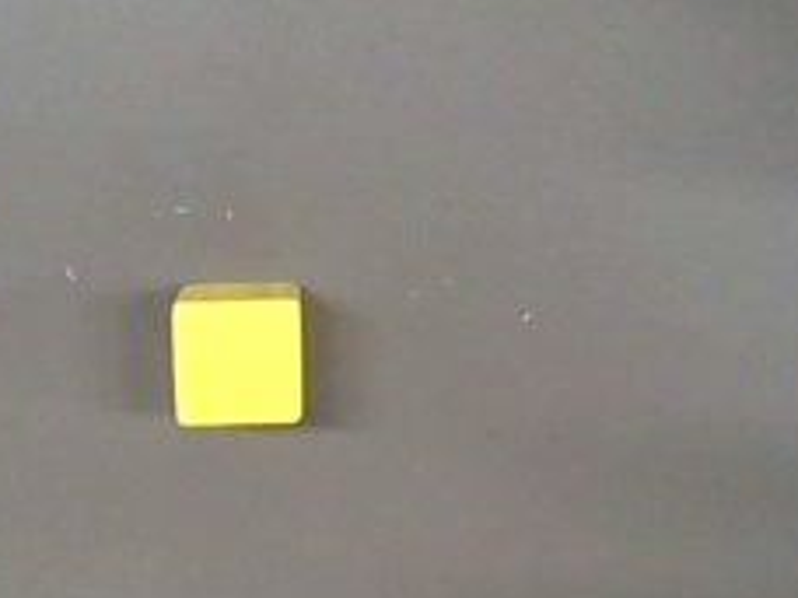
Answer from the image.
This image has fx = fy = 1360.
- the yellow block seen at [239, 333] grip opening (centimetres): 5
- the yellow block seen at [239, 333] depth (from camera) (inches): 20
